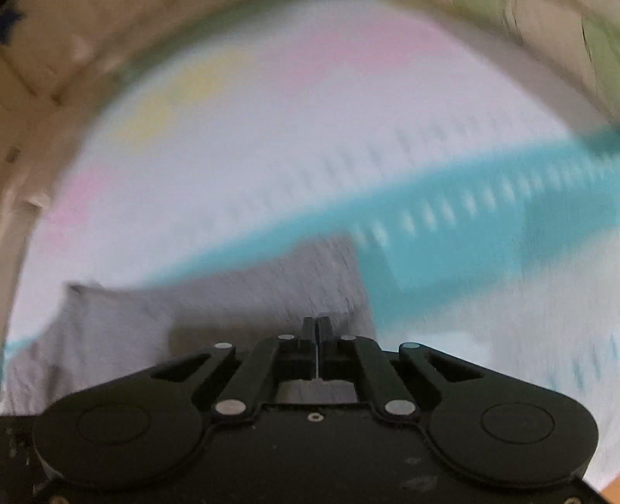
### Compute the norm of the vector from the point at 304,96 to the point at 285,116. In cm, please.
Best guess: 3.5 cm.

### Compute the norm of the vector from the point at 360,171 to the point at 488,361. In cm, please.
Best guess: 15.9 cm.

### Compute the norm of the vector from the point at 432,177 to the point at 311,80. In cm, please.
Best guess: 19.0 cm.

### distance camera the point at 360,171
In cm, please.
Roughly 21.1 cm.

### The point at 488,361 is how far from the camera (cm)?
The camera is 13.2 cm from the point at 488,361.

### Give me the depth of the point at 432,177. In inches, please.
It's roughly 7.6 in from the lens.

